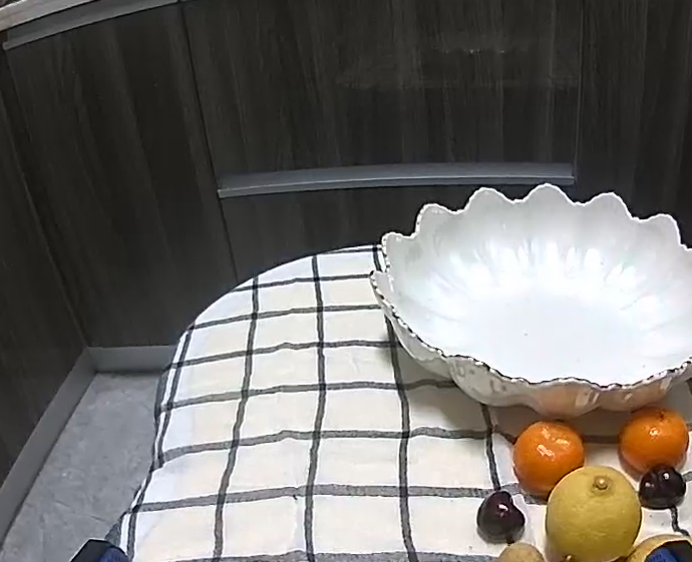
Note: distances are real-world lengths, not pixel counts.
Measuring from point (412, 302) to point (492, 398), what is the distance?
138mm

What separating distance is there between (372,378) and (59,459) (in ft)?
2.96

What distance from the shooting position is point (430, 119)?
36.78 inches

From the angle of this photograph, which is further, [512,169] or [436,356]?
[512,169]

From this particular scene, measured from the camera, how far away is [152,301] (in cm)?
118.4

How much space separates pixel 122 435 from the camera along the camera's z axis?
45.10 inches

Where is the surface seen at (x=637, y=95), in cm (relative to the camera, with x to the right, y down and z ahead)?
(44.2, -30.2, 85.5)

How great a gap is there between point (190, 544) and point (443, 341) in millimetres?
255

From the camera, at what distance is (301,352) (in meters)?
0.51

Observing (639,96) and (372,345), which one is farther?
(639,96)

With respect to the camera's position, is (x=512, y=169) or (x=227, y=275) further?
(x=227, y=275)

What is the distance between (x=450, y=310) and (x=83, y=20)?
30.95 inches

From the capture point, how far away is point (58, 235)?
1121mm

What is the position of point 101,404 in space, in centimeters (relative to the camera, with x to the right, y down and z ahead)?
(-52.5, 24.9, 122.7)

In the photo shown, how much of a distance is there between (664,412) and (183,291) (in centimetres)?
96.1

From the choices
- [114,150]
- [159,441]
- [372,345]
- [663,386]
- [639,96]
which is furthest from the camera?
[114,150]

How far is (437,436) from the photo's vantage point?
0.41 metres

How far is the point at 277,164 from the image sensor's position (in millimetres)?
1006

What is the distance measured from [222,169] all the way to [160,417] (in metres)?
0.63

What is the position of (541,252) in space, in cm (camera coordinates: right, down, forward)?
(18.5, -3.0, 57.0)

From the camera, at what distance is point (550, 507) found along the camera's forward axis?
30.3cm

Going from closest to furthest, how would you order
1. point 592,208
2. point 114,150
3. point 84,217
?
point 592,208 < point 114,150 < point 84,217

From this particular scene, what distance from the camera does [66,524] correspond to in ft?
3.15
